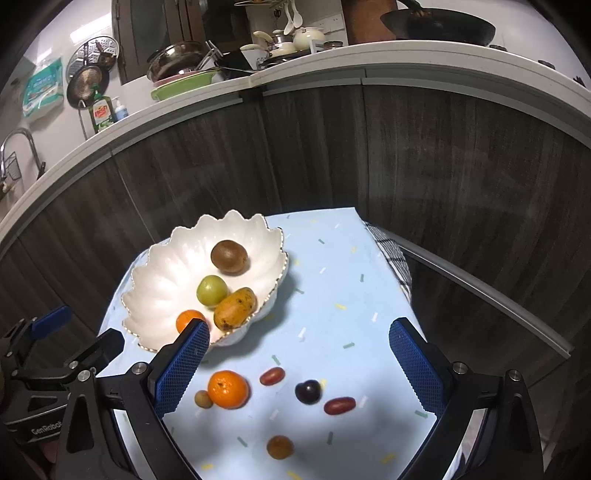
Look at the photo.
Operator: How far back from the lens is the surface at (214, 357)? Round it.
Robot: approximately 0.27 meters
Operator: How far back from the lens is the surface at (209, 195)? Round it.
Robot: approximately 0.62 meters
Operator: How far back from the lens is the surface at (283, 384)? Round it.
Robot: approximately 0.23 meters
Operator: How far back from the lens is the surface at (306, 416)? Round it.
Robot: approximately 0.20 meters
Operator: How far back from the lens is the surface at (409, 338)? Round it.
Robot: approximately 0.09 meters
